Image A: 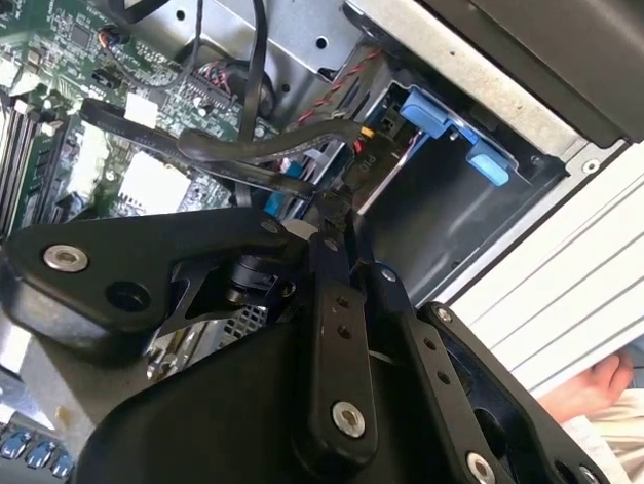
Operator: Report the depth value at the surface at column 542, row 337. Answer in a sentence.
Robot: The photo places the surface at column 542, row 337 at a depth of 0.398m.
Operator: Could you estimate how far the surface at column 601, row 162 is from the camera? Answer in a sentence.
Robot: The camera is separated from the surface at column 601, row 162 by 0.133m.
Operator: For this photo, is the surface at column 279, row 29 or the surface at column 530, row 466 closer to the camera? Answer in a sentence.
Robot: For the surface at column 279, row 29 versus the surface at column 530, row 466, closer to the camera is the surface at column 530, row 466.
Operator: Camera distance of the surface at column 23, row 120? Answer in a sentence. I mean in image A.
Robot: The distance between the lens and the surface at column 23, row 120 is 0.282m.
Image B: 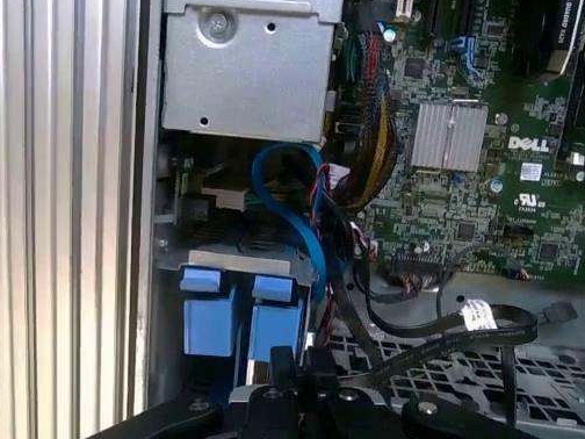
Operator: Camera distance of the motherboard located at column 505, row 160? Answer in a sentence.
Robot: Relative to the camera, the motherboard located at column 505, row 160 sits at a depth of 0.315m.
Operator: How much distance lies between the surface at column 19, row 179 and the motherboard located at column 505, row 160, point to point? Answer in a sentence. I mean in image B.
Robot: Taking depth into account, the surface at column 19, row 179 and the motherboard located at column 505, row 160 are 0.363m apart.
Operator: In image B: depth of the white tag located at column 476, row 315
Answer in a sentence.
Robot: Seen from the camera, the white tag located at column 476, row 315 lies at a depth of 0.224m.
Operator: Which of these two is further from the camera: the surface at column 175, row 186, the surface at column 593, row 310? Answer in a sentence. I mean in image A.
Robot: Between the surface at column 175, row 186 and the surface at column 593, row 310, the greater distance from the camera belongs to the surface at column 593, row 310.
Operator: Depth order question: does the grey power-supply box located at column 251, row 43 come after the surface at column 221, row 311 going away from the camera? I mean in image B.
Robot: No
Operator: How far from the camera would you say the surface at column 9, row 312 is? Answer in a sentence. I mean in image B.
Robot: As far as I can tell, the surface at column 9, row 312 is 0.377m from the camera.
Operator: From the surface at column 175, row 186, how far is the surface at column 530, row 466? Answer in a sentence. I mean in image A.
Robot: From the surface at column 175, row 186 to the surface at column 530, row 466 it is 0.291m.
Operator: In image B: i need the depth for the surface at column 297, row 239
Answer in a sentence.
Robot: The depth of the surface at column 297, row 239 is 0.240m.
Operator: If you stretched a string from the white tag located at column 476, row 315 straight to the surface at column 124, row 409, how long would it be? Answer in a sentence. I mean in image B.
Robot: The vector from the white tag located at column 476, row 315 to the surface at column 124, row 409 has a length of 0.307m.
